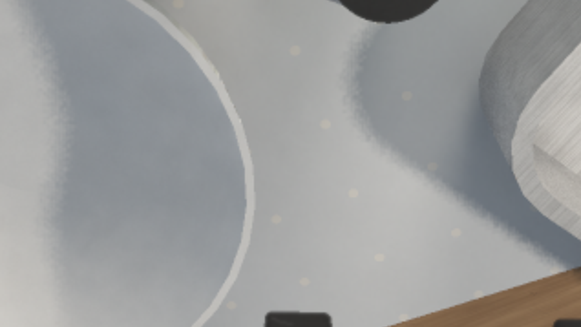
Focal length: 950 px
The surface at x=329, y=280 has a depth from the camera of 434 mm.
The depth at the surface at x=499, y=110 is 357 mm.
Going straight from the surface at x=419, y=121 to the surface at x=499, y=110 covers 47 mm.
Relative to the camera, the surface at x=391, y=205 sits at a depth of 416 mm.
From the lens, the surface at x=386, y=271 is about 432 mm away.
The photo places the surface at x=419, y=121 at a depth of 396 mm.
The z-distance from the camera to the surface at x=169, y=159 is 386 mm.
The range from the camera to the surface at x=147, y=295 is 386 mm.
